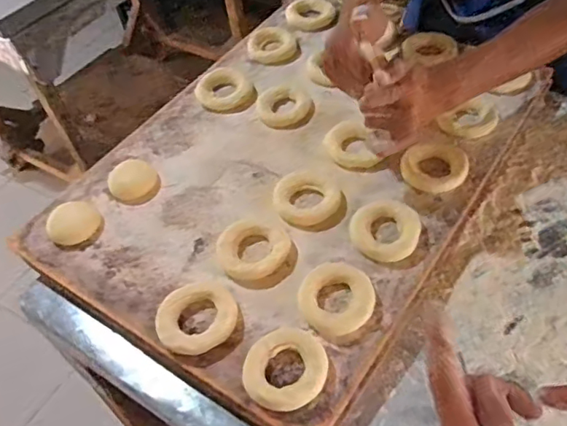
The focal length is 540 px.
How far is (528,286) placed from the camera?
0.555 meters

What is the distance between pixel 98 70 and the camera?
7.659ft

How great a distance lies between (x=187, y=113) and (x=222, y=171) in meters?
0.119

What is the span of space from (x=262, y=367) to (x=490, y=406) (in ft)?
0.766

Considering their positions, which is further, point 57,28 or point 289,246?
point 57,28

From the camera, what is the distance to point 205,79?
0.767 m

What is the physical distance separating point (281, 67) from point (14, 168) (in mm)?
1591

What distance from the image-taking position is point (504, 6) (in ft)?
2.430

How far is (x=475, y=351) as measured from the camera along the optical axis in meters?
0.513

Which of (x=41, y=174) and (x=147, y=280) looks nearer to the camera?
(x=147, y=280)

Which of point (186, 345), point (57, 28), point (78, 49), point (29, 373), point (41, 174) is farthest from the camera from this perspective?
point (78, 49)

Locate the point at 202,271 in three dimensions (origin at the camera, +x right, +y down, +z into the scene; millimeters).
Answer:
(-86, 63, 575)

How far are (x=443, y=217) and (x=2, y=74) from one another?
1.798m

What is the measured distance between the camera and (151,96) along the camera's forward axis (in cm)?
230.2

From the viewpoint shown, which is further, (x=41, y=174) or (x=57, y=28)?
(x=41, y=174)

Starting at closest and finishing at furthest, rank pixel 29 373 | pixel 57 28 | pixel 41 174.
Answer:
1. pixel 57 28
2. pixel 29 373
3. pixel 41 174

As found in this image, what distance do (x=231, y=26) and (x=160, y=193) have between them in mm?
1660

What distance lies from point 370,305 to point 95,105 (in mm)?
2045

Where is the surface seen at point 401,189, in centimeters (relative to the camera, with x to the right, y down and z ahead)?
(13.6, -2.7, 61.4)

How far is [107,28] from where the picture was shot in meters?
2.433

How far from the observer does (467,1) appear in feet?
2.536

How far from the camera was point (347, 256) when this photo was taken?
1.854 feet

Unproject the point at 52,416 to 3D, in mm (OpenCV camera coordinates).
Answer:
(-600, 530, 1409)
